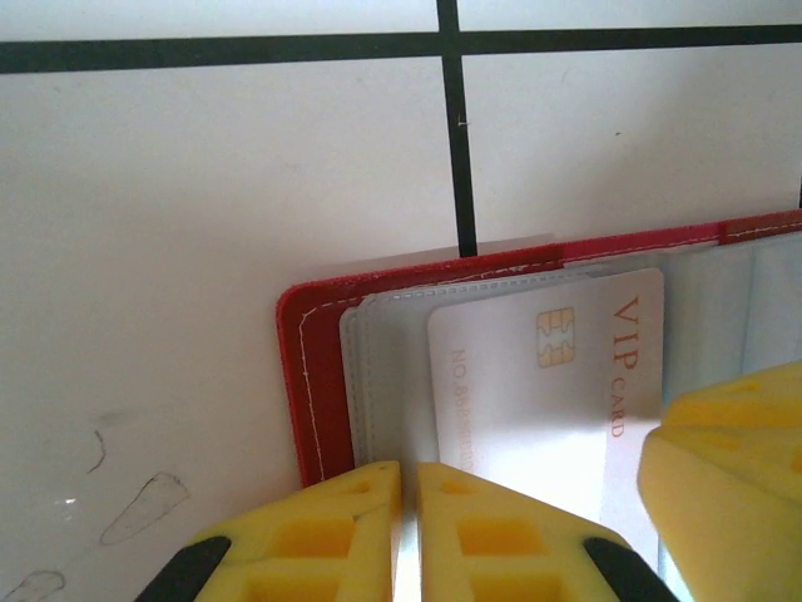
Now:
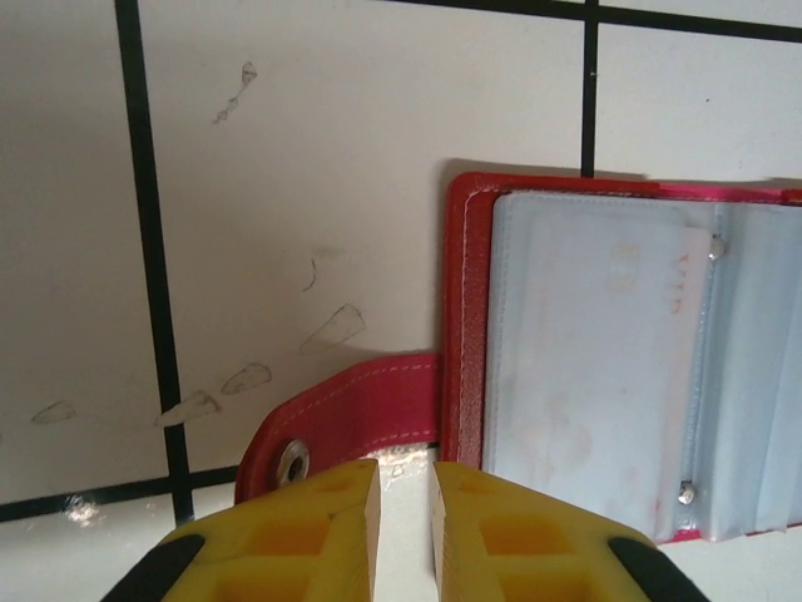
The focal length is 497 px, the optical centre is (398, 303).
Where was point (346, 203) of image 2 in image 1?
[131, 352]
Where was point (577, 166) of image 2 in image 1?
[453, 243]
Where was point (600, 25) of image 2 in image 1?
[465, 59]
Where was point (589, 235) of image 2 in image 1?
[472, 337]
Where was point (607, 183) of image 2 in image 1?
[495, 259]
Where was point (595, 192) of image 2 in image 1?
[480, 275]
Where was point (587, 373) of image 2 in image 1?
hidden
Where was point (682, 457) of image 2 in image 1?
hidden
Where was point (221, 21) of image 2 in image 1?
out of view
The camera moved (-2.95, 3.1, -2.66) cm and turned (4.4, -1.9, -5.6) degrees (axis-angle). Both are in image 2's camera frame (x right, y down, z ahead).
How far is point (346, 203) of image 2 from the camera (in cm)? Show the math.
In image 1: (131, 352)
Lens distortion: small
With the camera's turn undone = (131, 352) rotated by (-4.4, 1.9, 5.6) degrees = (144, 364)
Disparity in x = 144 - 346 = -202 px
Pixels from centre = 144 - 398 = -254 px
Depth = (focal length × move right - pixels from centre × move ahead) / disparity = (497 × (-2.95) - (-254) × (-2.66)) / (-202) = (-1466.15 - 675.64) / (-202) = -2141.79 / (-202) = 10.6 cm
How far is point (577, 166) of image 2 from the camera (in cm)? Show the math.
In image 1: (453, 243)
Lens distortion: small
With the camera's turn undone = (453, 243) rotated by (-4.4, 1.9, 5.6) degrees = (473, 288)
Disparity in y = 288 - 166 = 122 px
Pixels from centre = 288 - 303 = -15 px
Depth = (focal length × move down - pixels from centre × move ahead) / disparity = (497 × 3.1 - (-15) × (-2.66)) / 122 = (1540.7 - 39.9) / 122 = 1500.8 / 122 = 12.3 cm
